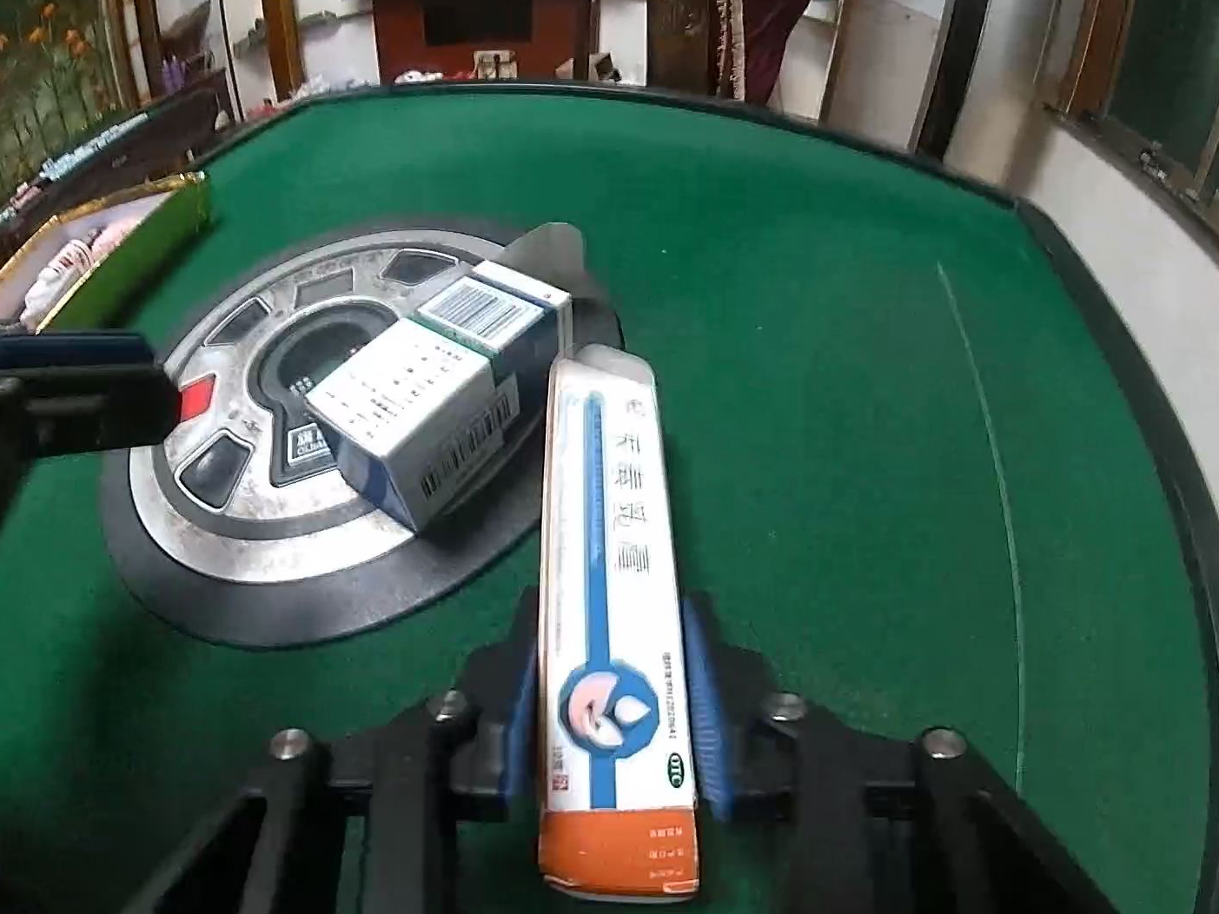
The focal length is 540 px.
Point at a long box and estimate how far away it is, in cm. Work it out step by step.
Location: (611, 573)
Edge pixels: (537, 623), (682, 623)
Size in the image = 682 − 537 = 145 px
Actual size ≈ 3.0 cm
Distance = focal length × actual size ÷ size in the image = 540 × 3.0 ÷ 145 = 11.2 cm
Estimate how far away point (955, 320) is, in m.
0.228
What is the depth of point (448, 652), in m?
0.124
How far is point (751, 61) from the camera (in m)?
0.807
